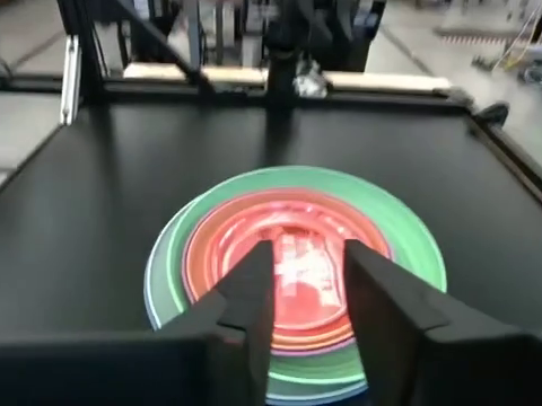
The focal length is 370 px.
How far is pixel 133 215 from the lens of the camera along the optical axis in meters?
0.435

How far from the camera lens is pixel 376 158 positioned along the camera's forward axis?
564 millimetres

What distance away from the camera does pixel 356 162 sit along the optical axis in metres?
0.552

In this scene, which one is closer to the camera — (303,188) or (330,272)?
(330,272)

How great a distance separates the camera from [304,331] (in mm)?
282

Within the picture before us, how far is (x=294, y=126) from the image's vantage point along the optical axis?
2.072 feet

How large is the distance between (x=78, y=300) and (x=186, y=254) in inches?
4.37

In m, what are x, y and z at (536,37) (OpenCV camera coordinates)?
(2.809, -1.748, 3.835)

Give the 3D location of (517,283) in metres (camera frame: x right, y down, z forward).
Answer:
(0.259, 0.085, 0.381)

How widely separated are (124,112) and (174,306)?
0.461 m

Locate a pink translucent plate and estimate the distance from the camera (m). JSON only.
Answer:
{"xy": [293, 271], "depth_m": 0.336}

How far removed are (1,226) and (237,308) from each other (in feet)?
1.495

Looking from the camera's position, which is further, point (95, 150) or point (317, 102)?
point (317, 102)

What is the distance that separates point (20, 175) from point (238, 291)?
1.747ft

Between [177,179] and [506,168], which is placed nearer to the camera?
[177,179]

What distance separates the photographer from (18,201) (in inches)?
17.49

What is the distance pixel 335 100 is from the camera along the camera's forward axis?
70.5 cm

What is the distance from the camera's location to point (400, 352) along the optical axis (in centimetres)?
6.9
